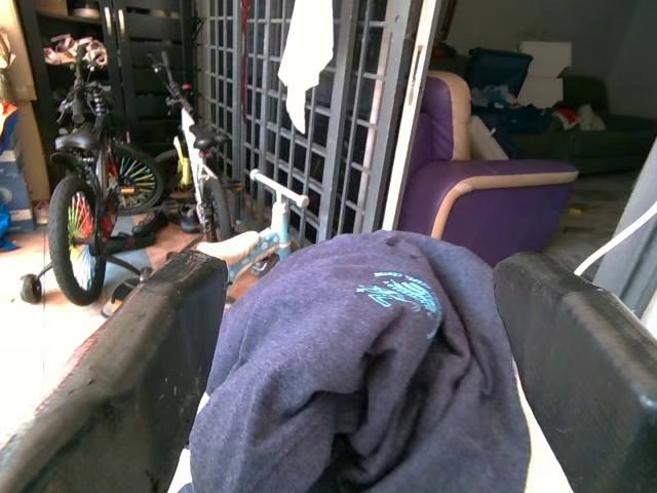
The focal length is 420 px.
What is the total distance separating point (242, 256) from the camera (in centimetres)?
136.0

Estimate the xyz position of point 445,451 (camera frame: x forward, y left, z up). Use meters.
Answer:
(0.168, -0.047, -0.085)

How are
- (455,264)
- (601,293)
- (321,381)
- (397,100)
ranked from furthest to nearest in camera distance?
(397,100) → (455,264) → (321,381) → (601,293)

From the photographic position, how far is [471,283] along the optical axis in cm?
23.9

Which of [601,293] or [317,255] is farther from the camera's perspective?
[317,255]

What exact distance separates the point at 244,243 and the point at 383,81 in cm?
65.8

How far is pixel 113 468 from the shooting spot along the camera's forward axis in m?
0.062

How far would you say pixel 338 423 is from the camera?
152 mm

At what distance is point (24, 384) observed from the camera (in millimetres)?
1099

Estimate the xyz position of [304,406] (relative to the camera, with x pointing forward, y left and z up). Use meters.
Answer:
(0.142, 0.008, -0.056)

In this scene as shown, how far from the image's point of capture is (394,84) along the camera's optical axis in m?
1.124

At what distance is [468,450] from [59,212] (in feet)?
4.395

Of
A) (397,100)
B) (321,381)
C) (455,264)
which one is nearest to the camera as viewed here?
(321,381)

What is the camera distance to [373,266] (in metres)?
0.234

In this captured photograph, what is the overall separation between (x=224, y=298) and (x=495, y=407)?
0.474 feet

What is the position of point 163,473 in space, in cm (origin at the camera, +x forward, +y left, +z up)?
(7.3, 2.9, -4.1)

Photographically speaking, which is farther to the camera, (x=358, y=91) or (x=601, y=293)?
(x=358, y=91)

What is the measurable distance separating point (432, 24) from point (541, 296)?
3.974 ft

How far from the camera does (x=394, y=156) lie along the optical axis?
1259 mm

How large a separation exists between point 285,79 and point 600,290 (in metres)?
1.450

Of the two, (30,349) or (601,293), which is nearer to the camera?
(601,293)

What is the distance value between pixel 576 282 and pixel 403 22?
3.724 ft

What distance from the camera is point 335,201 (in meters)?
1.376
